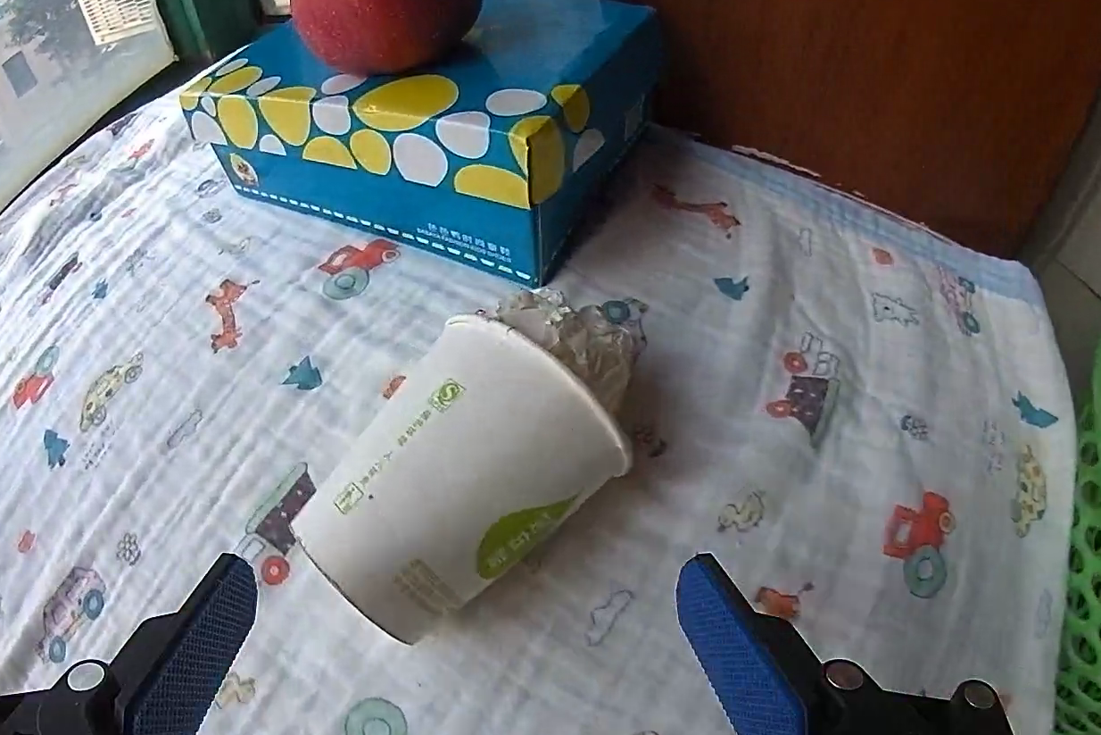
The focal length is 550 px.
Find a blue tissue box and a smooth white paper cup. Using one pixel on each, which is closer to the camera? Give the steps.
Blue tissue box: pixel (472, 158), depth ≈ 18.5 cm
Smooth white paper cup: pixel (492, 445), depth ≈ 14.2 cm
Depths: 14.2 < 18.5
Closer: smooth white paper cup
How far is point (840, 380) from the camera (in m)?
0.198
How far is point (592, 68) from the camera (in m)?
0.189
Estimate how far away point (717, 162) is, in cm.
27.6
